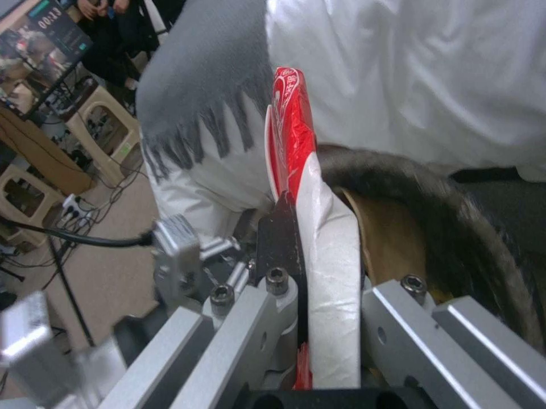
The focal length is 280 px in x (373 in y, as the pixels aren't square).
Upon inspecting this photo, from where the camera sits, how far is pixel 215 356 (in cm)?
6.7

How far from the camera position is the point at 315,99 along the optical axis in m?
0.42

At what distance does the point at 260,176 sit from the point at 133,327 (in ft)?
1.23

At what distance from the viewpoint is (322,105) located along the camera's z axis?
423 millimetres

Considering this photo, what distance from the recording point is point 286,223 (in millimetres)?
118

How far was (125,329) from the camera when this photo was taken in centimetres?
25.1

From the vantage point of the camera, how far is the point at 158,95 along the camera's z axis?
1.859ft

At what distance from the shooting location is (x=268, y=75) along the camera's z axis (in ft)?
1.48

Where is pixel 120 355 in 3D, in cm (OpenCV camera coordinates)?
(-13.5, 10.0, 24.0)

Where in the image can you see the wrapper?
(296, 171)

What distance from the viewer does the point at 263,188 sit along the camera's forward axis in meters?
0.61

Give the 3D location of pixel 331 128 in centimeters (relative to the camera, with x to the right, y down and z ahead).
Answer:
(8.9, -8.8, 42.8)
